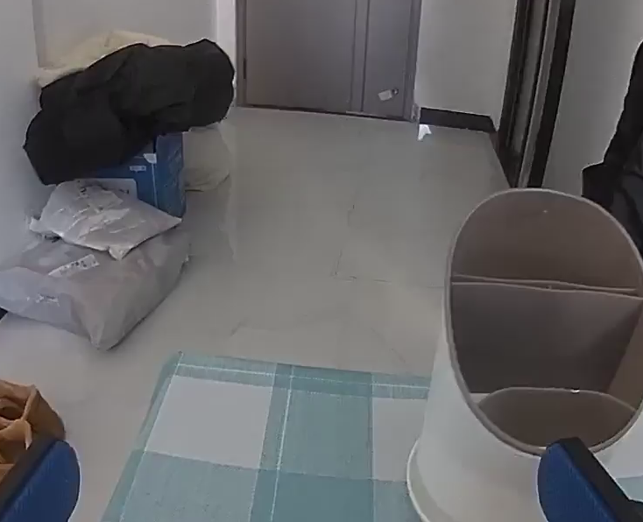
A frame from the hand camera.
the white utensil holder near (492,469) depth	0.22 m
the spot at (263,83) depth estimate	2.52 m
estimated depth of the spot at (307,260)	1.34 m
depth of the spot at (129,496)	0.28 m
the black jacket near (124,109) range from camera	1.05 m
